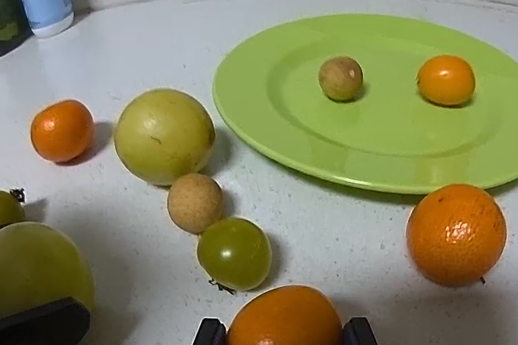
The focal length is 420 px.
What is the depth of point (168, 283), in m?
0.172
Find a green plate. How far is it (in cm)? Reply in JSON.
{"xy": [387, 141], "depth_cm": 22.2}
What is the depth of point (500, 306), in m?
0.154
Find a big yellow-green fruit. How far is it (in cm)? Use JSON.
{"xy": [163, 138], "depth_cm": 18.3}
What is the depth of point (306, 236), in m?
0.186
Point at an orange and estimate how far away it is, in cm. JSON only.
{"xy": [455, 232], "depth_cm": 14.3}
